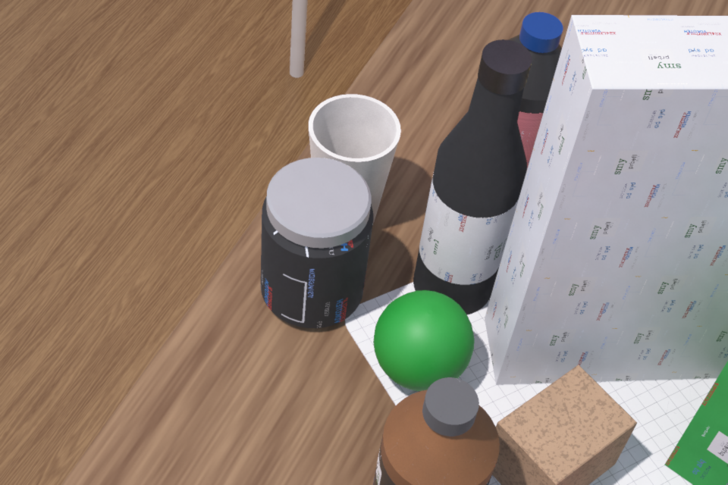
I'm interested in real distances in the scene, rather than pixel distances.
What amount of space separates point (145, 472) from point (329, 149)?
0.276 metres

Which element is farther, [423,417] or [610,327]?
[610,327]

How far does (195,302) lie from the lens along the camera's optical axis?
0.850 meters

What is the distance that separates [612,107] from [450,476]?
22.2 cm

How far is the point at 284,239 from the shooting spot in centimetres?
77.3

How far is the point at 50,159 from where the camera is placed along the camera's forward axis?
214.2cm

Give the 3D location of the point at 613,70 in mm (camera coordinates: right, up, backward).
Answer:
(129, 89, -605)

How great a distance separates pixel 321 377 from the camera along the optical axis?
820 millimetres

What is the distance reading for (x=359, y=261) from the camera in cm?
79.7

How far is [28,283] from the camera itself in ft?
6.466

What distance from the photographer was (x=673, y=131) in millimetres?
627

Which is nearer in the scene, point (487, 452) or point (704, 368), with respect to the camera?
point (487, 452)

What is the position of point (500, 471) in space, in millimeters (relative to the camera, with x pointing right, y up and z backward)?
(90, -151, -769)

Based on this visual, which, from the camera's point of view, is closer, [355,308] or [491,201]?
[491,201]

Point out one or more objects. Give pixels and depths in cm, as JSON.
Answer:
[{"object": "box", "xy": [563, 434], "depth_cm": 73.8}, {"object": "ball", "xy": [423, 339], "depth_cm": 76.8}]

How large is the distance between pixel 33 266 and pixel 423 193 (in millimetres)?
1226

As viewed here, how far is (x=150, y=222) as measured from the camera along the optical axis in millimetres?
2071

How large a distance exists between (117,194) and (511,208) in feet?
4.710
